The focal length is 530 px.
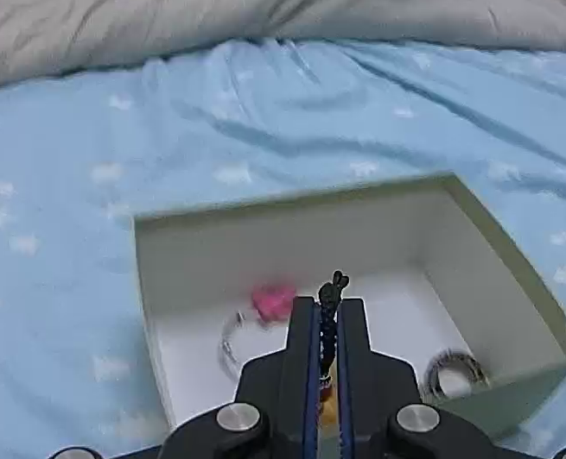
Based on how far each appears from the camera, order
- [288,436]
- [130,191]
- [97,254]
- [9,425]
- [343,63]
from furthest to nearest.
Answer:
1. [343,63]
2. [130,191]
3. [97,254]
4. [9,425]
5. [288,436]

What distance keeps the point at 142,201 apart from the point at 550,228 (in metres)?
0.41

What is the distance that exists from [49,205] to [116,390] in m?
0.21

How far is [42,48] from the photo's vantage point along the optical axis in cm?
62.6

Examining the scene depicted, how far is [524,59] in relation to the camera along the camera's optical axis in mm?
790

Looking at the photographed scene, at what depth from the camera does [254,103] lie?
0.62m

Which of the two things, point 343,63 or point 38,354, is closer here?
point 38,354

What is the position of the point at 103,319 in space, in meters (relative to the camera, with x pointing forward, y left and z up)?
(0.403, 0.143, -0.073)

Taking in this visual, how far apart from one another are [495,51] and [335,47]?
28.4 cm

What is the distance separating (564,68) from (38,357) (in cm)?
86.7

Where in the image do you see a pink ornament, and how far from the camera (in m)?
(270, 301), 0.415 m

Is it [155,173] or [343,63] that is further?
[343,63]

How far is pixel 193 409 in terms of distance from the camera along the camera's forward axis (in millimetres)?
354

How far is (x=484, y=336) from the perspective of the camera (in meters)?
0.38

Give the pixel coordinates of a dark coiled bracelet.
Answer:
(455, 363)

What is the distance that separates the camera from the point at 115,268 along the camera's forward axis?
439 millimetres

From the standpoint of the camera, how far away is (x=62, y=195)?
49.8 centimetres

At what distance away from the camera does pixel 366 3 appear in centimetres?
72.9

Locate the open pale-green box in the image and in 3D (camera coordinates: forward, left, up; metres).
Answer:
(518,278), at (0.340, -0.161, -0.036)

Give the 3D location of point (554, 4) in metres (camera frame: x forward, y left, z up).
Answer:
(0.875, -0.528, 0.433)
